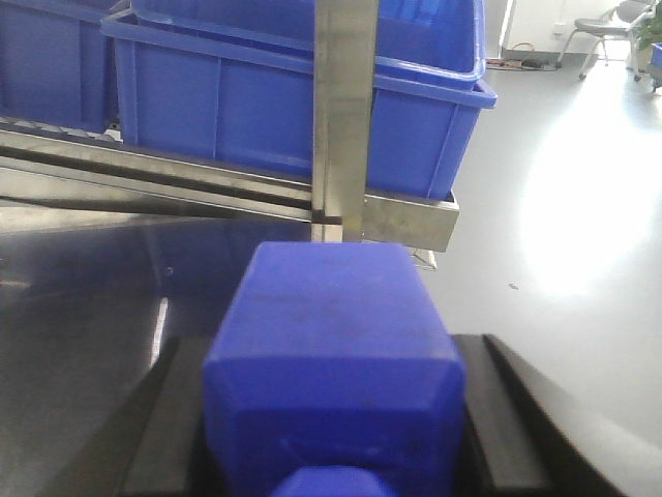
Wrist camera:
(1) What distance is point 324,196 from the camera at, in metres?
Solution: 0.604 metres
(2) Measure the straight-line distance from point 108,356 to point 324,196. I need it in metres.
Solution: 0.290 metres
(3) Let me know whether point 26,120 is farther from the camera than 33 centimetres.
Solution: Yes
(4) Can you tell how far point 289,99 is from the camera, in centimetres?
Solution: 62.2 centimetres
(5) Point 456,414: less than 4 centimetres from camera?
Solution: No
